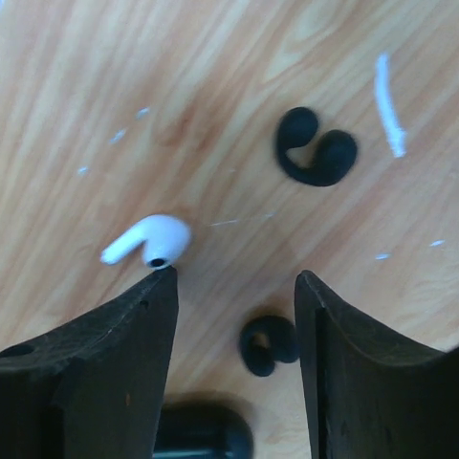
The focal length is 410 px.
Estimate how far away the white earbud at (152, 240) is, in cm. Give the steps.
Real span ~ 2.4 cm
Edges: (118, 237), (188, 245)
Span in the image = sqrt((188 - 118)**2 + (245 - 237)**2) = 70 px
Depth = focal length * real span / span in the image = 410 * 2.4 / 70 = 14.1 cm
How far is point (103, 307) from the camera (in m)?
0.11
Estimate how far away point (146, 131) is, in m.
0.13
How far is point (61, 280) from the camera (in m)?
0.15
